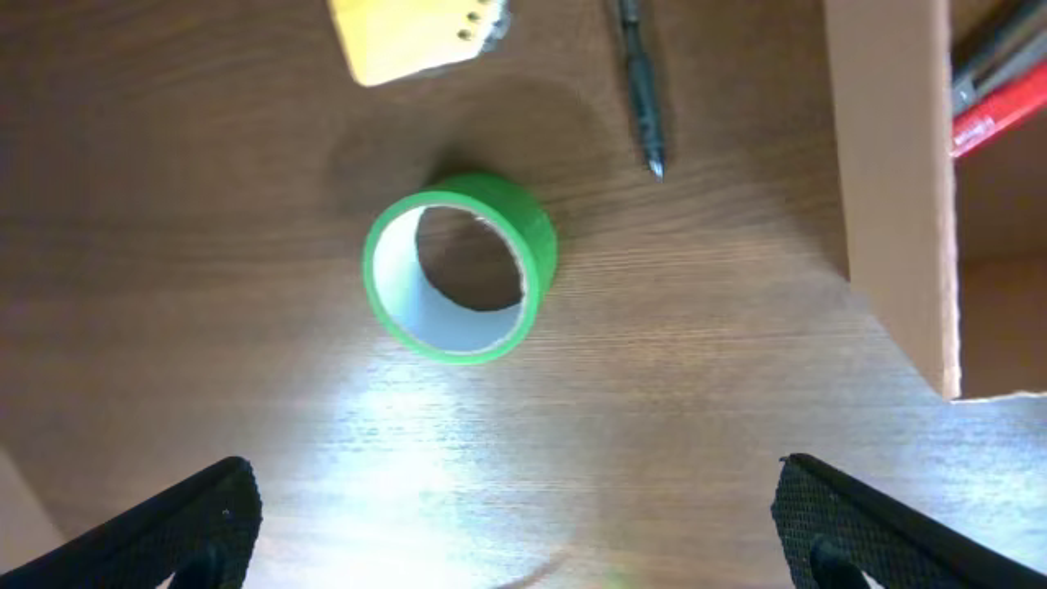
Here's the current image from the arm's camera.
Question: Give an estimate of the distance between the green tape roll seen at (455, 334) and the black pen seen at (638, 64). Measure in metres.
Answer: 0.161 m

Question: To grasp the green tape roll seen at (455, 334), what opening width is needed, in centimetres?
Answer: 8.6 cm

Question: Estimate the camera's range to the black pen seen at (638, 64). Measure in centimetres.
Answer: 23.9 cm

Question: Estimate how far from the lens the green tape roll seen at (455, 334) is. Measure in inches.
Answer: 11.3 in

